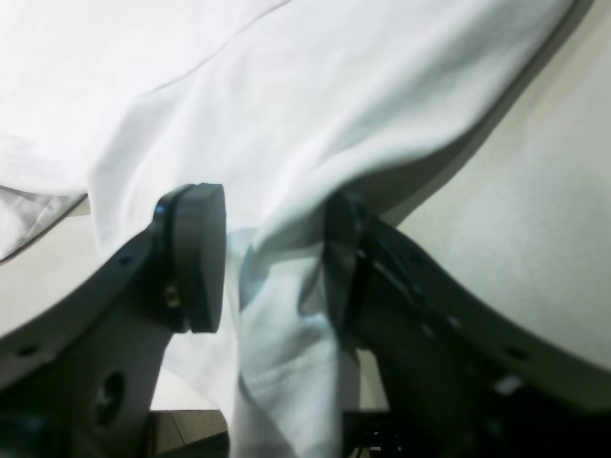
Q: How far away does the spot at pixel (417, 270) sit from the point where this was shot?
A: approximately 0.074 m
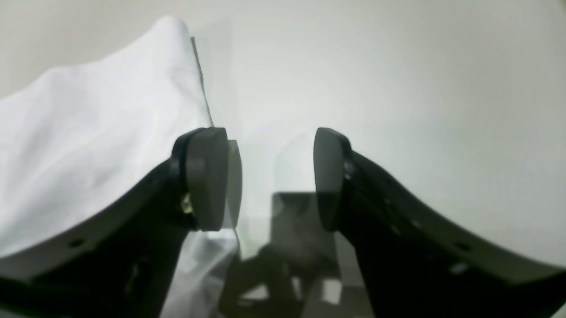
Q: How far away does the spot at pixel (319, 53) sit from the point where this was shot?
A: approximately 0.135 m
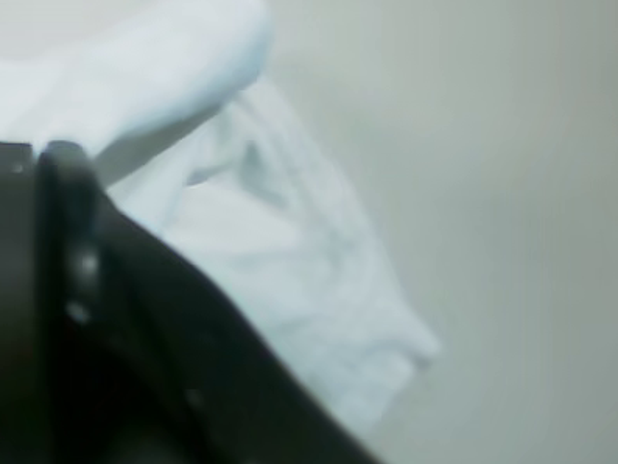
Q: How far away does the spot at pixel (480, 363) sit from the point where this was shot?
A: approximately 0.268 m
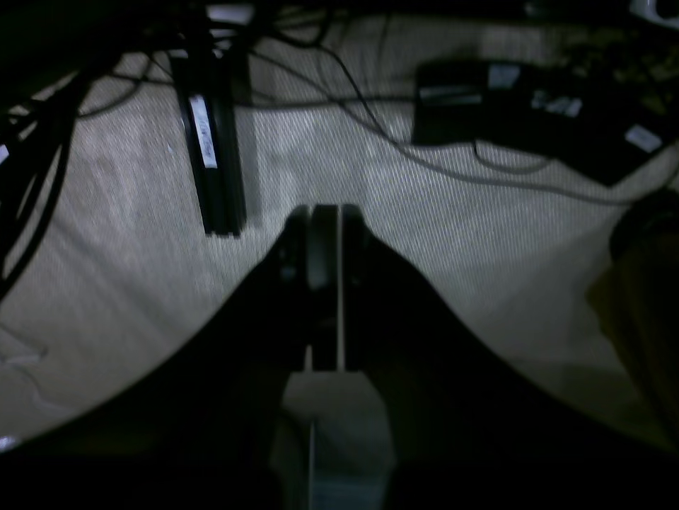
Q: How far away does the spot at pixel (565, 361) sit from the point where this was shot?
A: approximately 0.978 m
